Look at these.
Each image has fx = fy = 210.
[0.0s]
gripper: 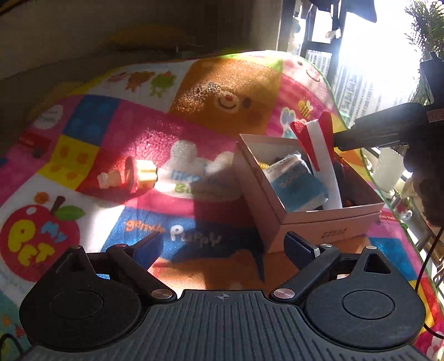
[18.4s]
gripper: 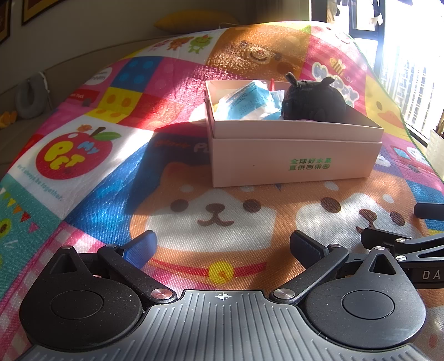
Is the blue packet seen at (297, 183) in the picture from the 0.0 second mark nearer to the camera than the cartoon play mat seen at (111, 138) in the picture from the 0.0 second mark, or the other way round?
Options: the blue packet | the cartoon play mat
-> the blue packet
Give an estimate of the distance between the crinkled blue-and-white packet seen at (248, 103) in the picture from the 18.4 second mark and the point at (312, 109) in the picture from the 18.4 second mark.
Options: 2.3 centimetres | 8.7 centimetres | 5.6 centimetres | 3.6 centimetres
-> 8.7 centimetres
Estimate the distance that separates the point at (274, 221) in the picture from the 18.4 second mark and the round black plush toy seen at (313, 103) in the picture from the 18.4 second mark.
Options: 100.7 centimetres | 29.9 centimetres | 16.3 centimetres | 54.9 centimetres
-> 16.3 centimetres
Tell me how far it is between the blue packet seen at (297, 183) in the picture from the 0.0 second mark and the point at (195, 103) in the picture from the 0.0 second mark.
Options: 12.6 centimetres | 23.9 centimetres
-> 23.9 centimetres
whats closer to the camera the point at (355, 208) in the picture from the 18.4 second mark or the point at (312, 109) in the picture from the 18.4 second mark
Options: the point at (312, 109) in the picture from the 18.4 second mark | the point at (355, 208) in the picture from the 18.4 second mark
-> the point at (355, 208) in the picture from the 18.4 second mark
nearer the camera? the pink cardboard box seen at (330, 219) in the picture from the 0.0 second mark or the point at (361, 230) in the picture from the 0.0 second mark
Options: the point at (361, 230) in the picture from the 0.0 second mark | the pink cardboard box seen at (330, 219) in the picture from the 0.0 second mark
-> the pink cardboard box seen at (330, 219) in the picture from the 0.0 second mark
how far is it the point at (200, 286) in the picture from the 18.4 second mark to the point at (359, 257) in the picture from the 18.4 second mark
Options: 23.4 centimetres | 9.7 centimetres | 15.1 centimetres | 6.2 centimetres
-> 9.7 centimetres
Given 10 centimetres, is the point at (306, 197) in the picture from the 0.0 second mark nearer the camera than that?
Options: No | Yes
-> No
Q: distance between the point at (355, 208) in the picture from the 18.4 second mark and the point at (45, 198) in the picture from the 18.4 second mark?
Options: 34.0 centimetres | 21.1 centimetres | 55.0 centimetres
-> 34.0 centimetres
